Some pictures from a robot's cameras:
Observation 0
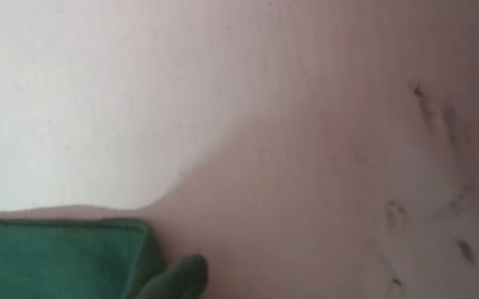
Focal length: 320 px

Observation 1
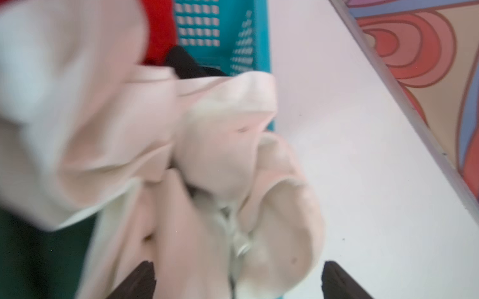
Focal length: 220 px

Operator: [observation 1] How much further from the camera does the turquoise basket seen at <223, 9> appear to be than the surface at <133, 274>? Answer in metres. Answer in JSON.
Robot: {"value_m": 0.172}
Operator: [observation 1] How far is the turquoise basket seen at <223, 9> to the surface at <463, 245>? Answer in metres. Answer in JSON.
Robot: {"value_m": 0.393}
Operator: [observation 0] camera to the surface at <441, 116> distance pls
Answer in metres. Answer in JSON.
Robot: {"value_m": 0.093}
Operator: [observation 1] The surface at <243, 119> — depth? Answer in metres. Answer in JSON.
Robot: {"value_m": 0.156}
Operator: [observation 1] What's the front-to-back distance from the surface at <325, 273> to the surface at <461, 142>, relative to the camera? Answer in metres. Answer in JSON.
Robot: {"value_m": 0.217}
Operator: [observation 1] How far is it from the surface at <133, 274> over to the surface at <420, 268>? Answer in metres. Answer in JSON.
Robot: {"value_m": 0.317}
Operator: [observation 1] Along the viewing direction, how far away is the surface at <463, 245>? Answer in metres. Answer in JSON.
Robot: {"value_m": 0.263}
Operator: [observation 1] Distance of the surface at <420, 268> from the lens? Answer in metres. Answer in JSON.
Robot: {"value_m": 0.254}
